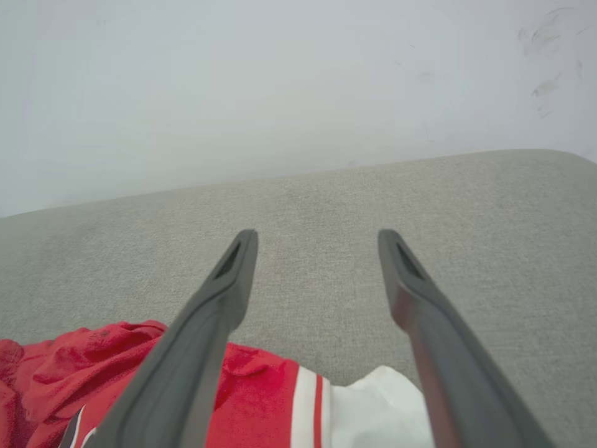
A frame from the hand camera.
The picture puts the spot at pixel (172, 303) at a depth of 287 mm.
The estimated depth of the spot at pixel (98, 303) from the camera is 308 mm.
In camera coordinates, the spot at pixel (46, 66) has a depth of 584 mm.
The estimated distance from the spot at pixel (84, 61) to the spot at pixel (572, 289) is 797 mm.
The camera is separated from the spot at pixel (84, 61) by 571 mm.
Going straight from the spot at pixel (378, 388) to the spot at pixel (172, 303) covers 201 mm.
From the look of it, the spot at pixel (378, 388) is 171 mm from the camera.
